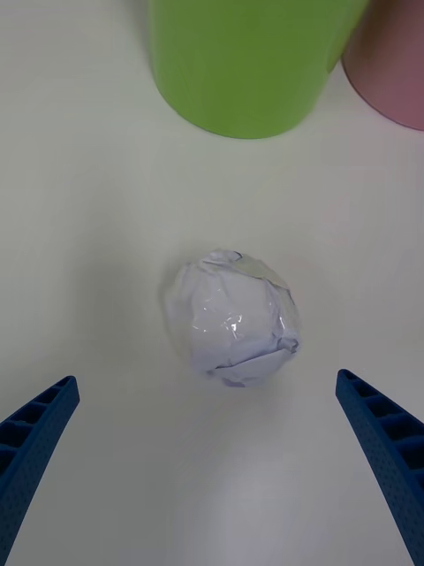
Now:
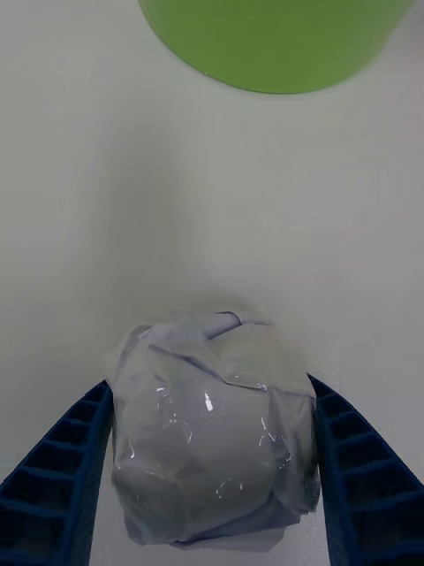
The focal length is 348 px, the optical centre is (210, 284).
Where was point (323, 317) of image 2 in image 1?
[296, 266]
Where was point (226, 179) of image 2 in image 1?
[225, 191]
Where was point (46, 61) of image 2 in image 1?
[101, 127]
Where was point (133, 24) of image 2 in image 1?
[154, 102]
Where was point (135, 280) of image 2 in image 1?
[177, 253]
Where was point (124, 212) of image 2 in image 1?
[164, 214]
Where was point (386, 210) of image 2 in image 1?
[327, 202]
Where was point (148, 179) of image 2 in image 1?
[177, 193]
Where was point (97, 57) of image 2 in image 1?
[133, 123]
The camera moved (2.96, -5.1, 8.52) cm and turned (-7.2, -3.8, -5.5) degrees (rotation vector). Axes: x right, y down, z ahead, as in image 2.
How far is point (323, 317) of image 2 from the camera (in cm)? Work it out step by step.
In image 1: (296, 266)
Lens distortion: small
Corrected for the turn = (296, 266) rotated by (7.2, 3.8, 5.5) degrees = (326, 231)
Shift in y = 231 - 317 = -86 px
Pixels from centre = 231 - 284 = -53 px
Depth = (focal length × move down - pixels from centre × move ahead) / shift = (348 × (-5.1) - (-53) × 8.52) / (-86) = (-1774.8 - (-451.56)) / (-86) = -1323.24 / (-86) = 15.4 cm
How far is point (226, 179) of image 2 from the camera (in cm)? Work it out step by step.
In image 1: (225, 191)
Lens distortion: small
Corrected for the turn = (225, 191) rotated by (7.2, 3.8, 5.5) degrees = (261, 145)
Shift in x = 261 - 226 = 35 px
Pixels from centre = 261 - 210 = 51 px
Depth = (focal length × move right - pixels from centre × move ahead) / shift = (348 × 2.96 - 51 × 8.52) / 35 = (1030.08 - 434.52) / 35 = 595.56 / 35 = 17.0 cm
